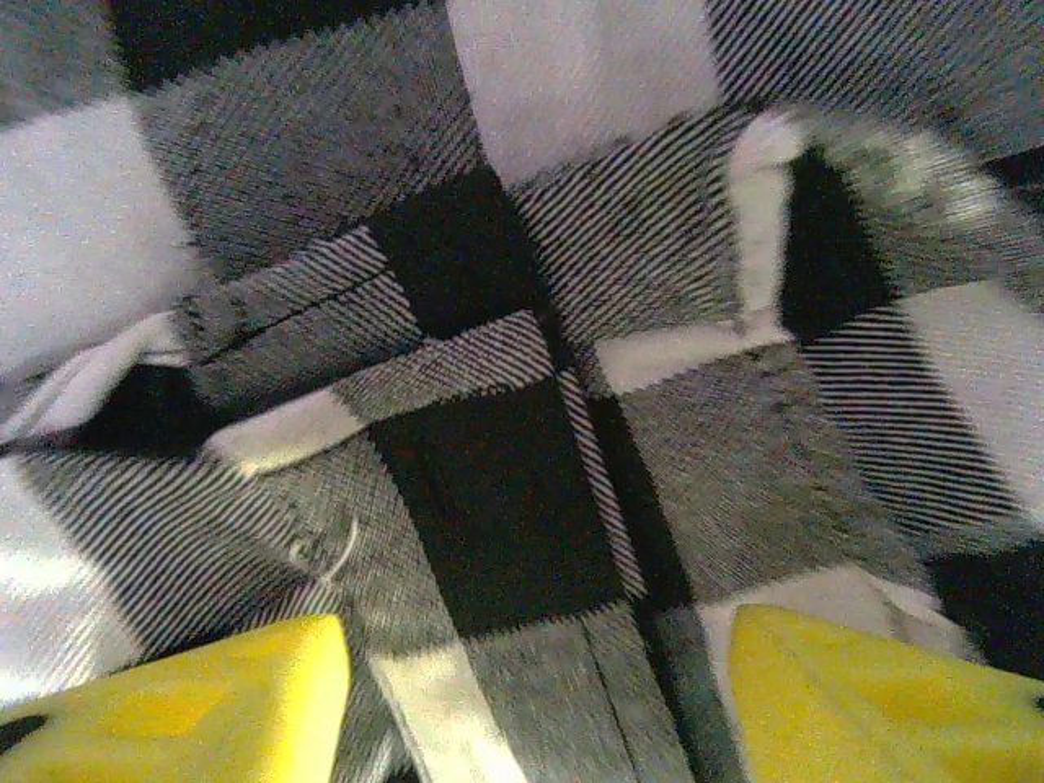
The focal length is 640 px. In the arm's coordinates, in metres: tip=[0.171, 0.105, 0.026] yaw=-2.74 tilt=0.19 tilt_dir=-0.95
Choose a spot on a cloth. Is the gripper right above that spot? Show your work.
Cloth: pixel (490, 490)
Going straight down, the gripper lands at: (539, 626)
Gap right in the picture ≈ -0.006 m
Gap up in the picture ≈ 0.023 m
Picture right, in the arm's axes = (cos(yaw), sin(yaw)) = (cos(-2.74), sin(-2.74)) = (-0.920, -0.391)
Picture up, in the arm's axes = (-sin(yaw), cos(yaw)) = (0.391, -0.920)
Move = gap right * picture right + gap up * picture up = -0.006 * (-0.920, -0.391) + 0.023 * (0.391, -0.920) = (0.015, -0.019) m
New position = tip + move = (0.171, 0.105) + (0.015, -0.019) = (0.186, 0.086) m
Distance to move = sqrt(0.015^2 + (-0.019)^2) = 0.024 m
Lined up (within 0.02 m)? 0.024 >= 0.02, so no
